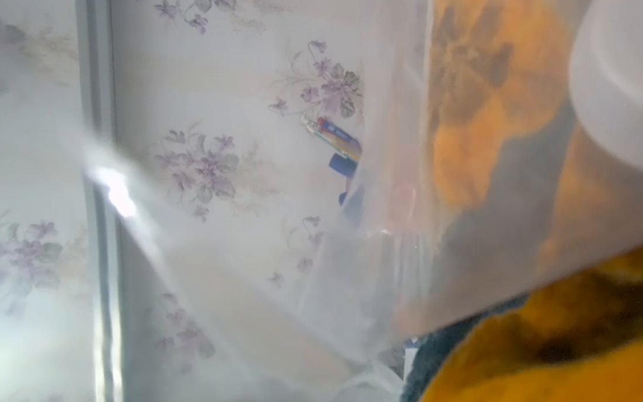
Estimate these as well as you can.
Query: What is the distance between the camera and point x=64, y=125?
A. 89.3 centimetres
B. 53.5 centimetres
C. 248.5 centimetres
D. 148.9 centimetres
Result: B.
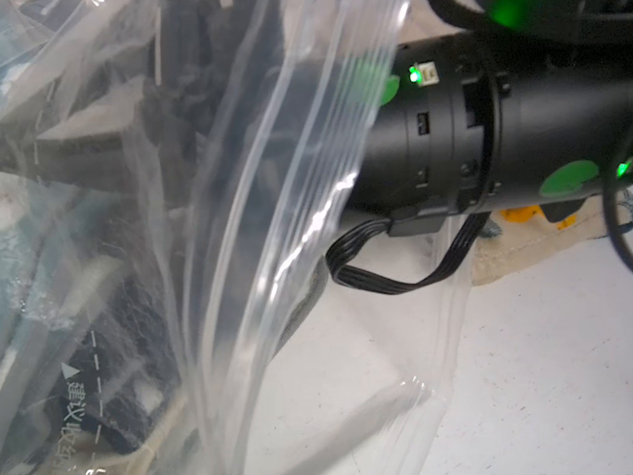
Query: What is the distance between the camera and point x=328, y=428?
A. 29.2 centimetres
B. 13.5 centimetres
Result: A.
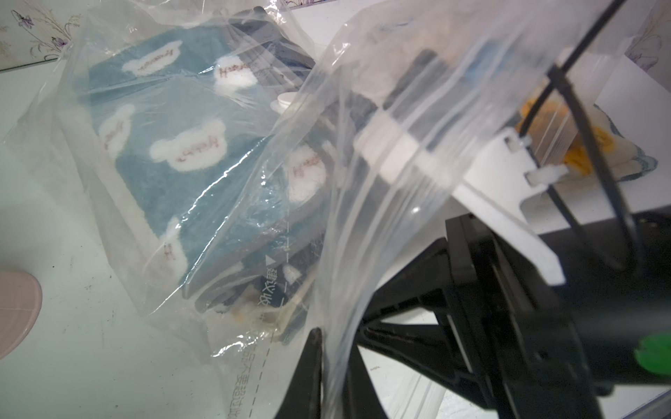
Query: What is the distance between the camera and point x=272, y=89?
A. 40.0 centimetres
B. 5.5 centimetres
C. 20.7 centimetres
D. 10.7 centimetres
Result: C.
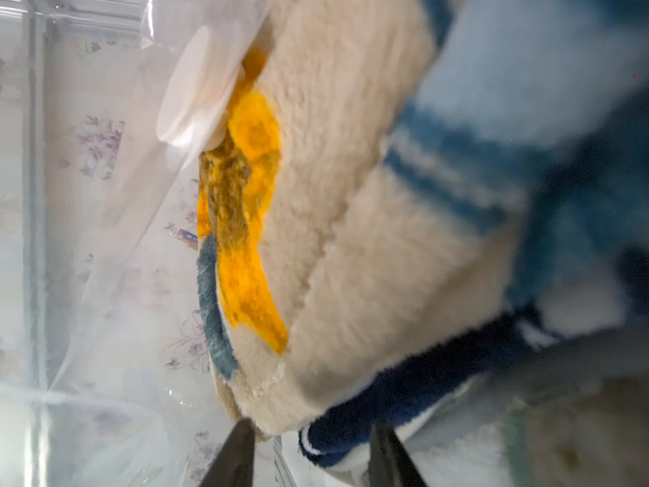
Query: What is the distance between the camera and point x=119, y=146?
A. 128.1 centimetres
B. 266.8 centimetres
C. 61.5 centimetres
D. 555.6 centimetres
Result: C.
